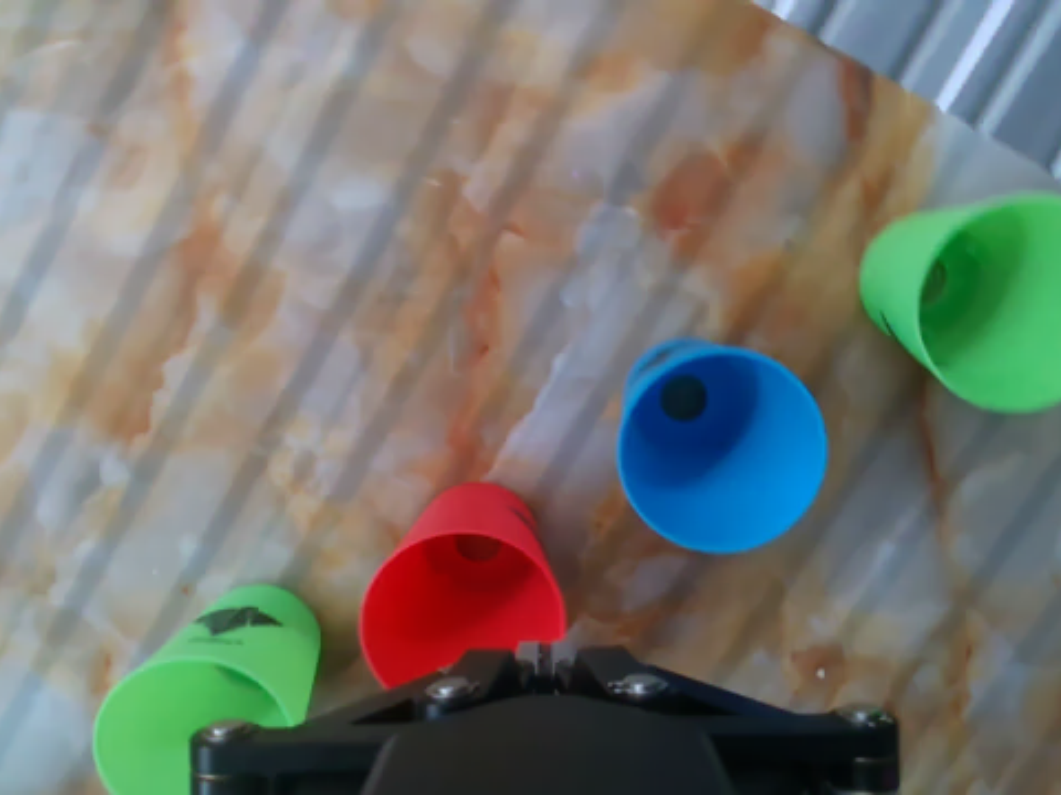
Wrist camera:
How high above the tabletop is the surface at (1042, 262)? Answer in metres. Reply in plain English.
It's 0.049 m up.
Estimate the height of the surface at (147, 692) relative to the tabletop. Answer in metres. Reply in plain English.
Its height is 0.053 m.
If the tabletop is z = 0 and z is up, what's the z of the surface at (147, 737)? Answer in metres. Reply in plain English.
Its height is 0.063 m.
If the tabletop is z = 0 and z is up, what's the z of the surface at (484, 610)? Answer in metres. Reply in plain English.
It's 0.023 m up.
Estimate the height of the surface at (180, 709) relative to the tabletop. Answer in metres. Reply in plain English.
Its height is 0.038 m.
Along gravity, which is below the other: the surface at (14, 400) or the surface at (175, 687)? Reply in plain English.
It's the surface at (14, 400).
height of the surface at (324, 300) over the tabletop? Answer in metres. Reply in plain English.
It's 0.000 m up.
